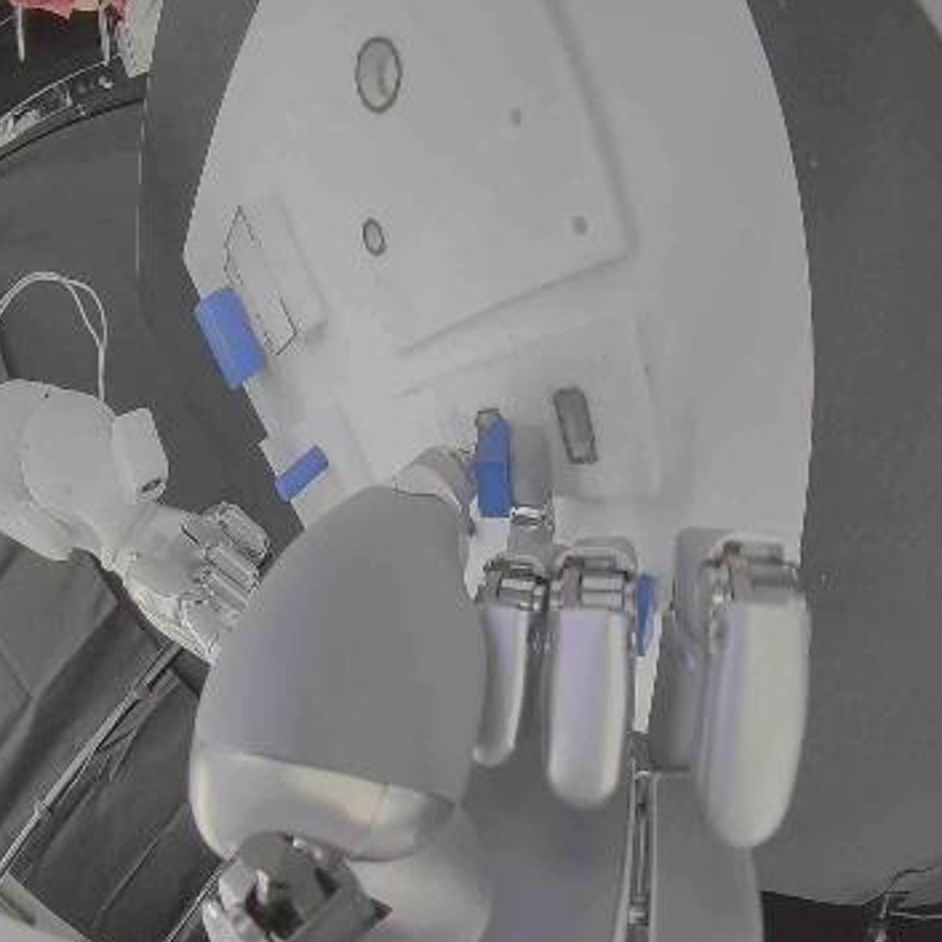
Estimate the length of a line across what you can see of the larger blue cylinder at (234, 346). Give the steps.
Physical size ≈ 6.2 cm
Opposite edges: (208, 293), (250, 377)
Size in the image = √((250 - 208)² + (377 - 293)²) = 94 px
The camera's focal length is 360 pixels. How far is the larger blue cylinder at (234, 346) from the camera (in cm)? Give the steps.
Depth = focal length · physical size / size in the image = 360 · 6.2 / 94 = 23.7 cm
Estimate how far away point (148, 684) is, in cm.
56.6
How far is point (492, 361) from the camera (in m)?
0.136
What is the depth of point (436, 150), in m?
0.103
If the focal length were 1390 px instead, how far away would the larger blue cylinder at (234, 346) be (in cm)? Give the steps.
Depth = focal length · physical size / size in the image = 1390 · 6.2 / 94 = 91.7 cm
